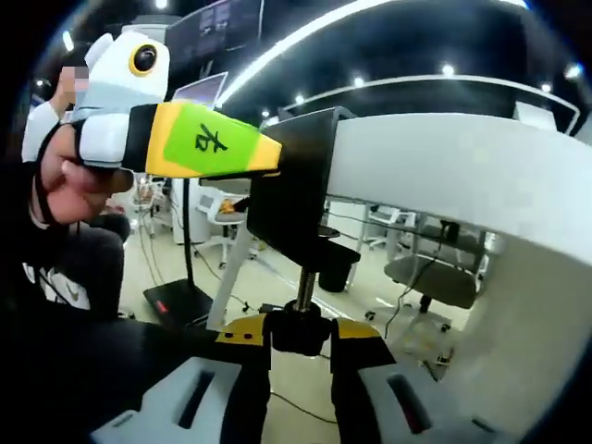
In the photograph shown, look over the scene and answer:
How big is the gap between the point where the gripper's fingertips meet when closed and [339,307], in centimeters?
121.5

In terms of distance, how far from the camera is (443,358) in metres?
0.644

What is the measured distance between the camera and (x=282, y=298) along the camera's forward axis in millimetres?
1243

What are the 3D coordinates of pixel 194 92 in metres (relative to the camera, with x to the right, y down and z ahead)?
(-0.472, -0.560, 0.599)

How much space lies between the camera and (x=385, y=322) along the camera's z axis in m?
1.026

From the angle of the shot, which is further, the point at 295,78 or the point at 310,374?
the point at 295,78

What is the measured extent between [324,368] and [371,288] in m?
0.990

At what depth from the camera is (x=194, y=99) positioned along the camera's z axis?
59.3 centimetres

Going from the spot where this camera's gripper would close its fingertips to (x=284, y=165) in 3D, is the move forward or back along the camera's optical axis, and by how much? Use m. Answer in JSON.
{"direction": "back", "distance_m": 0.058}

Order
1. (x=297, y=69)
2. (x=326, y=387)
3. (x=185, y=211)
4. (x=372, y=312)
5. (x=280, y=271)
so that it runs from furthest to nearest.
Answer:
1. (x=297, y=69)
2. (x=280, y=271)
3. (x=372, y=312)
4. (x=185, y=211)
5. (x=326, y=387)

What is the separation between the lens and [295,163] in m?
0.065

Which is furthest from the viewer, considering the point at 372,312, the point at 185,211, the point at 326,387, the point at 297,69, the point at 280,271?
the point at 297,69

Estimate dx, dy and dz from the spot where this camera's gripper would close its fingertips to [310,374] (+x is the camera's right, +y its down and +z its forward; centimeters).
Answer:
(1.2, 57.5, 50.4)

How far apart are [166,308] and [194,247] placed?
1.077m

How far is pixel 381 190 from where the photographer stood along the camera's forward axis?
4.5 centimetres

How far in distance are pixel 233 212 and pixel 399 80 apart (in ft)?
10.257

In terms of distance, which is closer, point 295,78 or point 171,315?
point 171,315

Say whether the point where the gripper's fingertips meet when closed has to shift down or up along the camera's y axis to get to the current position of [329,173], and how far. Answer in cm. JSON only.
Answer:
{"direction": "up", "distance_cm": 7.0}

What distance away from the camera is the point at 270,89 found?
349.4cm

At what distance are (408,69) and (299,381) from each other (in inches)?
143.68

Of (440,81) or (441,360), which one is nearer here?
(441,360)

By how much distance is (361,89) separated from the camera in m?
2.995

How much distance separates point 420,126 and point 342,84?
395.9 cm

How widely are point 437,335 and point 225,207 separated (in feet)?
5.891

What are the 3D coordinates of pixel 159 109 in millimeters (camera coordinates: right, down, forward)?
(-47, -37, 42)

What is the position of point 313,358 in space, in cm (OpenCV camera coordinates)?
(3.8, 61.3, 72.6)

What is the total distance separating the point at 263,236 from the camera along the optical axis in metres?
0.087
